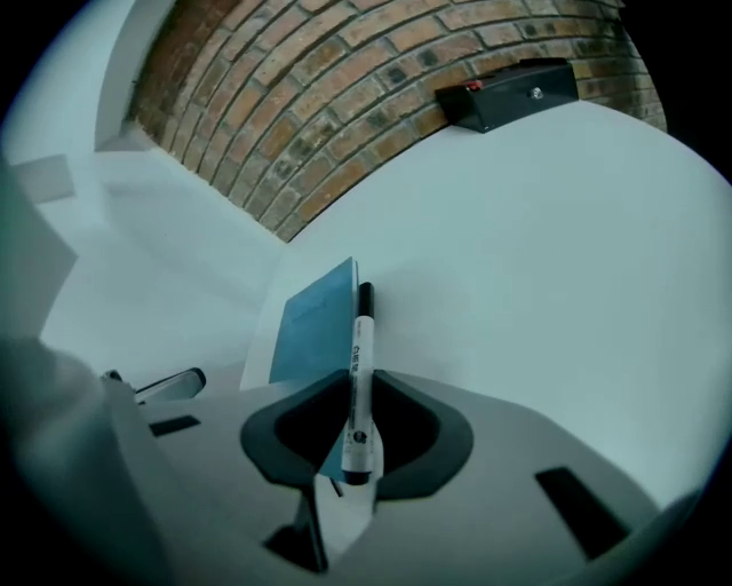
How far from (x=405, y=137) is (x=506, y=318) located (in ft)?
1.35

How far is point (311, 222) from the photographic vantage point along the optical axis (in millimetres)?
459

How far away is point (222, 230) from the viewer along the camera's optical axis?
36.7cm

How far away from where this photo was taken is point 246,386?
0.818 ft

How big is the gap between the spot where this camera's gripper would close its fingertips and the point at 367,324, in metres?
0.04

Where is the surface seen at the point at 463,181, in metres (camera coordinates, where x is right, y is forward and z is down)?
(0.112, 0.162, -0.122)

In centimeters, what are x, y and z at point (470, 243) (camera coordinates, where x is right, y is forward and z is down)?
(8.4, 12.3, -3.7)

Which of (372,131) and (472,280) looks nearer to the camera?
(472,280)

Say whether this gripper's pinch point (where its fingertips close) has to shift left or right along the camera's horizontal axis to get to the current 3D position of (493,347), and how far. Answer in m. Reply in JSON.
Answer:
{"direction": "right", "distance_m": 0.080}

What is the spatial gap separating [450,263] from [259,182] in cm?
49.2

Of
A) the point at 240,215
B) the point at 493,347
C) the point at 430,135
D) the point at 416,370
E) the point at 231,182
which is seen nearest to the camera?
the point at 493,347

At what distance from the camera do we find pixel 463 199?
14.9 cm

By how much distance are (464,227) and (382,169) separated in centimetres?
29.6

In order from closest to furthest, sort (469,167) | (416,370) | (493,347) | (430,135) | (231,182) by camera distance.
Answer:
(493,347) < (416,370) < (469,167) < (430,135) < (231,182)

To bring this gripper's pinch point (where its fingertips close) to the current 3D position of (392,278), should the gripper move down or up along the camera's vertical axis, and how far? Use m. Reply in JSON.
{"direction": "up", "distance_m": 0.063}

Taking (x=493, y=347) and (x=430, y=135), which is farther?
(x=430, y=135)

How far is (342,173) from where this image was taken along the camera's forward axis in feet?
1.21

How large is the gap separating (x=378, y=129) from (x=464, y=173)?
0.833ft

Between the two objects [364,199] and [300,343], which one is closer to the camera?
[300,343]

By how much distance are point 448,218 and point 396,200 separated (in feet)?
0.34

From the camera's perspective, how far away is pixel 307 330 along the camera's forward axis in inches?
7.11

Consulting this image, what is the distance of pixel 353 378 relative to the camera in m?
0.11

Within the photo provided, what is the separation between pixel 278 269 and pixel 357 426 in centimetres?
45.1

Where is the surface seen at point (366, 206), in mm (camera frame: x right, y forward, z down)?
(3, 280, -142)

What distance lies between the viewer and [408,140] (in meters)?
0.30

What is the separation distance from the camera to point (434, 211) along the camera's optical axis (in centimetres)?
16.9

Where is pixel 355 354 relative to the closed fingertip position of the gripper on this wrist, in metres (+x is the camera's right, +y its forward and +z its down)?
(0.000, 0.013, -0.006)
